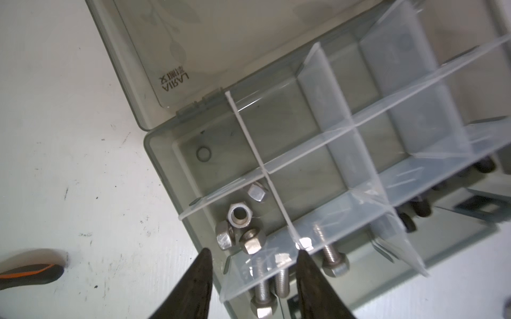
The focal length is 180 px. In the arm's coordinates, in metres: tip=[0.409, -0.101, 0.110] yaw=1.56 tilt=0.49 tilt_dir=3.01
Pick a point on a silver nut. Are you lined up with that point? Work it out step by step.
Silver nut: at (252, 240)
Spot straight below the gripper: (250, 216)
Offset right in the picture ≈ 0.002 m
Offset up in the picture ≈ -0.019 m
Picture right, in the arm's axes = (cos(yaw), sin(yaw)) = (cos(1.56), sin(1.56)) = (0.011, 1.000)
Picture up, in the arm's axes = (-sin(yaw), cos(yaw)) = (-1.000, 0.011)
Move = offset right × picture right + offset up × picture up = 0.002 × (0.011, 1.000) + (-0.019) × (-1.000, 0.011) = (0.019, 0.002) m
New position = tip + move = (0.409, -0.101) + (0.019, 0.002) = (0.428, -0.099) m
Distance to move = √(0.019² + 0.002²) = 0.019 m
Lined up (within 0.02 m)? 0.019 < 0.02, so yes
